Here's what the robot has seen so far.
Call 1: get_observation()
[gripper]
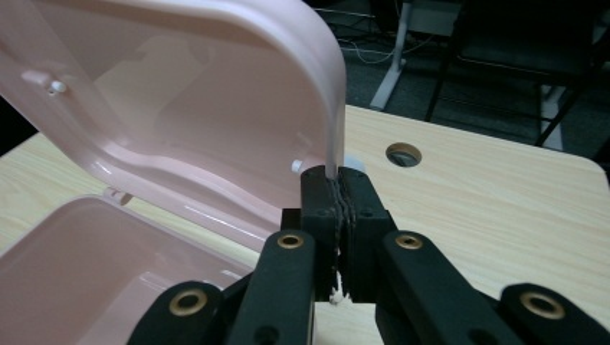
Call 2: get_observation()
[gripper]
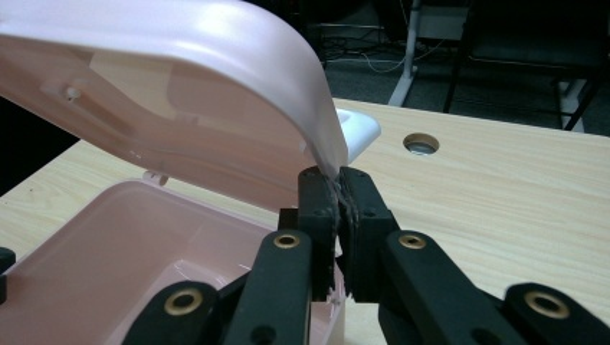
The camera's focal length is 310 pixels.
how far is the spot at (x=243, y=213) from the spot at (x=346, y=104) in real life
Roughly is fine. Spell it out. two hundred sixty-nine millimetres
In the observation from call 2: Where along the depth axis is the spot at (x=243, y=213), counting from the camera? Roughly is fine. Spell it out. three hundred ninety millimetres
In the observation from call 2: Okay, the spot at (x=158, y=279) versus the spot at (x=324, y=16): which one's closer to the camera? the spot at (x=158, y=279)
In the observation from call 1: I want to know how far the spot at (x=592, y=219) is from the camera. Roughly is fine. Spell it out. three hundred fifty-eight millimetres
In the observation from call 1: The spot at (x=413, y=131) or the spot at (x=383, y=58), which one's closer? the spot at (x=413, y=131)
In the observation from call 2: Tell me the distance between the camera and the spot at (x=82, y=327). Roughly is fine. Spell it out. two hundred sixty-nine millimetres
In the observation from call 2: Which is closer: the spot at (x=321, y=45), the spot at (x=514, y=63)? the spot at (x=514, y=63)
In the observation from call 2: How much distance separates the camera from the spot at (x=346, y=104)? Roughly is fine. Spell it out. five hundred thirty-nine millimetres
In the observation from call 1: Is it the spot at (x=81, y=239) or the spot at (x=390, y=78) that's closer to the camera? the spot at (x=81, y=239)
